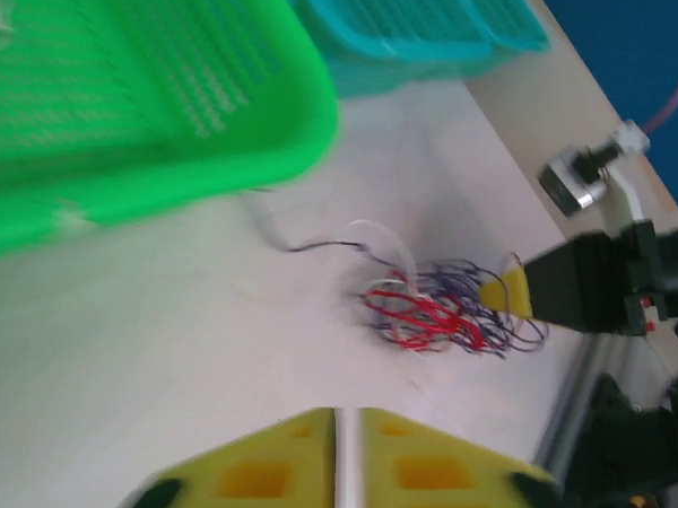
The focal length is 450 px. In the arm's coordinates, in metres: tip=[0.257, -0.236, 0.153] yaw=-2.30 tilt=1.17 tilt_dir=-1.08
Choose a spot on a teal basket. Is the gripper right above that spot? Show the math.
Teal basket: at (380, 42)
Where the gripper would land: (141, 495)
Gap right in the picture ~ 0.046 m
Gap up in the picture ~ 0.231 m
Picture right, in the arm's axes = (cos(yaw), sin(yaw)) = (cos(-2.30), sin(-2.30)) = (-0.666, -0.746)
Picture up, in the arm's axes = (-sin(yaw), cos(yaw)) = (0.746, -0.666)
Move = gap right * picture right + gap up * picture up = 0.046 * (-0.666, -0.746) + 0.231 * (0.746, -0.666) = (0.142, -0.188) m
New position = tip + move = (0.257, -0.236) + (0.142, -0.188) = (0.399, -0.424) m
Length of the move = sqrt(0.142**2 + (-0.188)**2) = 0.236 m
Lined up (within 0.02 m)? 0.236 >= 0.02, so no
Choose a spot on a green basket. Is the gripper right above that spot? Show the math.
Green basket: at (129, 106)
Where the gripper would land: (141, 495)
Gap right in the picture ~ -0.059 m
Gap up in the picture ~ 0.192 m
Picture right, in the arm's axes = (cos(yaw), sin(yaw)) = (cos(-2.30), sin(-2.30)) = (-0.666, -0.746)
Picture up, in the arm's axes = (-sin(yaw), cos(yaw)) = (0.746, -0.666)
Move = gap right * picture right + gap up * picture up = -0.059 * (-0.666, -0.746) + 0.192 * (0.746, -0.666) = (0.183, -0.084) m
New position = tip + move = (0.257, -0.236) + (0.183, -0.084) = (0.440, -0.320) m
Length of the move = sqrt(0.183**2 + (-0.084)**2) = 0.201 m
Lined up (within 0.02 m)? 0.201 >= 0.02, so no
